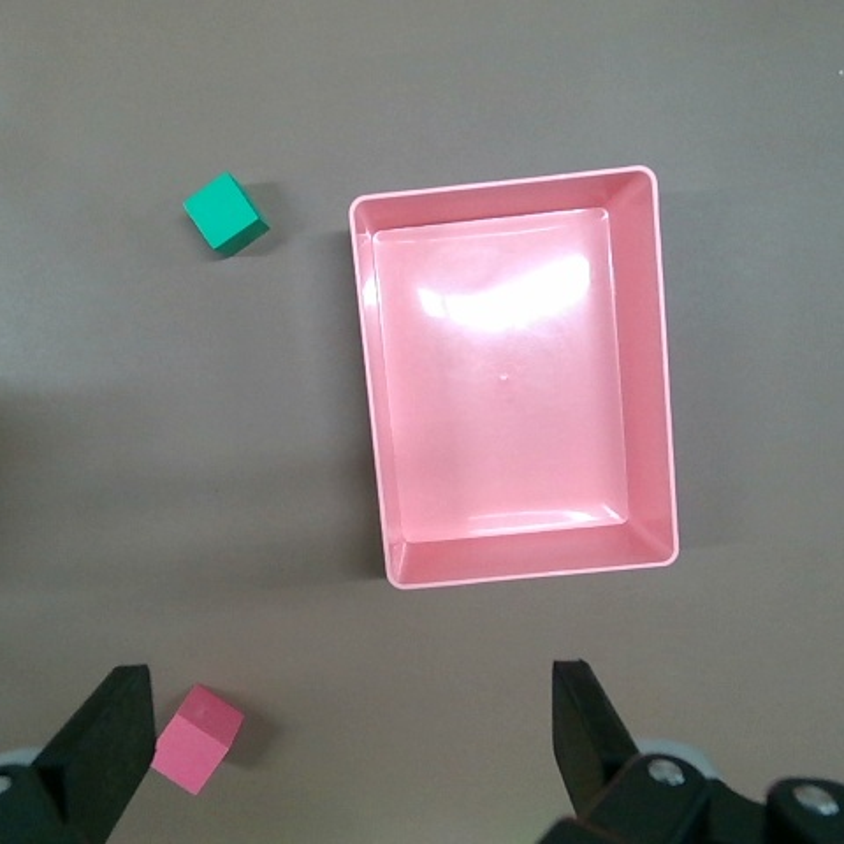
Query: how much do we shift the wrist sideways to center the fingers on the pink tray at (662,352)
Use cm. Roughly is fine. Reply in plain English.
Result: In the left-right direction, the pink tray is displaced from the claw by 22 cm to the right.
Query: From what the wrist cam shows, up or down to be dead-on the pink tray? Reply in plain English.
Result: To point right at the pink tray, the image-frame shift for the gripper is up.
Query: Robot self-check: advance 60 cm in gripper direction; still short of the pink tray? Yes or no?
Result: No
